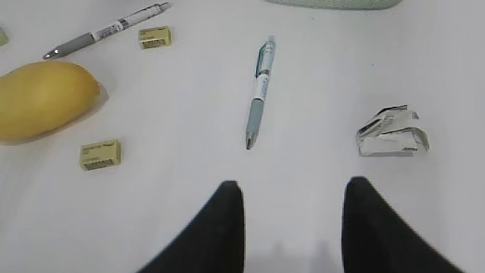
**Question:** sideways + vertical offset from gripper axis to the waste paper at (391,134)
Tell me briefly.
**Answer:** Go 9.0 cm to the right and 10.6 cm down.

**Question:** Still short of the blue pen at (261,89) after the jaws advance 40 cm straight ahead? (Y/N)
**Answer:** N.

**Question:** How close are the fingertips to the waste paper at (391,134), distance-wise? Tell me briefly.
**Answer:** The waste paper at (391,134) is 29.2 cm away.

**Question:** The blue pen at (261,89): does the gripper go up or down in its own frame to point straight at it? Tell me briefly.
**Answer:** Shift down.

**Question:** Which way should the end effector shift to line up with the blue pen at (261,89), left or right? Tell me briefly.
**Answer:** Hmm, left.

